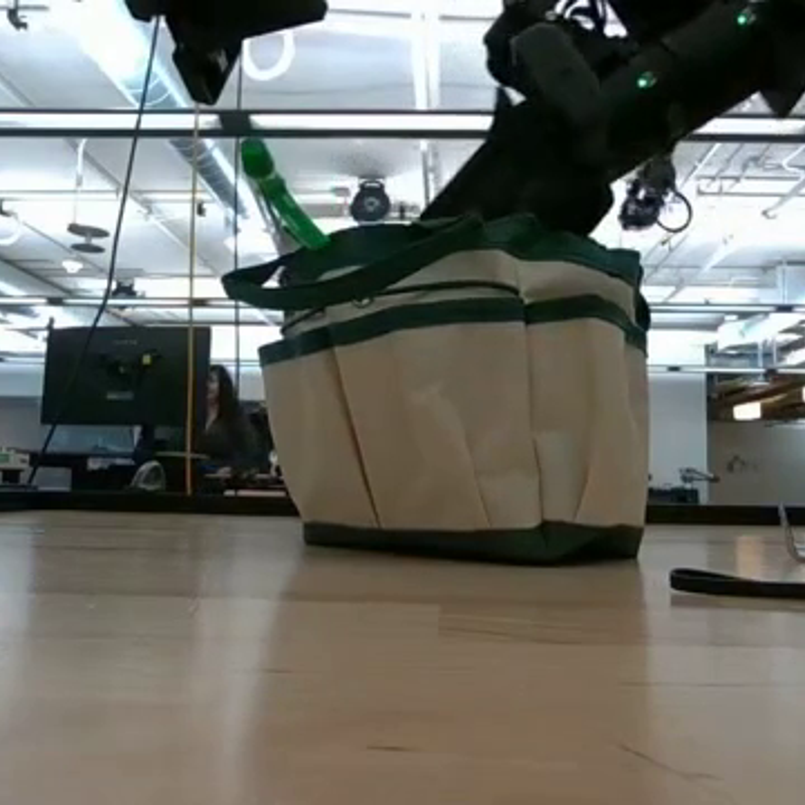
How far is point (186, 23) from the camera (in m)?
0.413
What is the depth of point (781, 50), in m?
0.375
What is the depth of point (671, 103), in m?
0.376
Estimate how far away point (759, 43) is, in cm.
37.2
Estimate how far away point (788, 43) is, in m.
0.374
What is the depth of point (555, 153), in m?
0.349
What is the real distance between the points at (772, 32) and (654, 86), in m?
0.065
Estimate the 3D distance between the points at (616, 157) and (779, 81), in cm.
9.9
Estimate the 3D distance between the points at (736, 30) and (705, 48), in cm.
1.7
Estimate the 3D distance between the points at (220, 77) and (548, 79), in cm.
25.6
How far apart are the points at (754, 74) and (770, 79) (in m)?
0.017
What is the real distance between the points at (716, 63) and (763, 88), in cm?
4.9
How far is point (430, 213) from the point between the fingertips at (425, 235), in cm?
2.8
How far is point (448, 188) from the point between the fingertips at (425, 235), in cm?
3.9
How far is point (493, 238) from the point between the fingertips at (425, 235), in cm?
4.4
